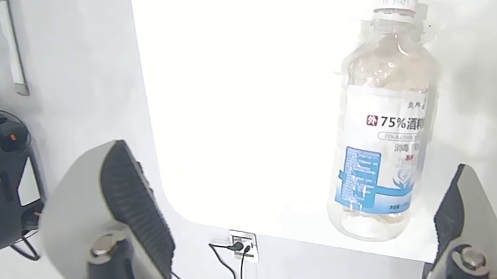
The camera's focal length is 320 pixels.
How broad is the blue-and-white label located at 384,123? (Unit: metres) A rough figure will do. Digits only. 0.05
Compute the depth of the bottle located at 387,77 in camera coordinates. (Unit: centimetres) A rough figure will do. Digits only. 21
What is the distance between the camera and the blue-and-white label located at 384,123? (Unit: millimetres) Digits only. 214
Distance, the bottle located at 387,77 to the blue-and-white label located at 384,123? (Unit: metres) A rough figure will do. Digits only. 0.03
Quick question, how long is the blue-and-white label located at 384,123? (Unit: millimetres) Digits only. 87
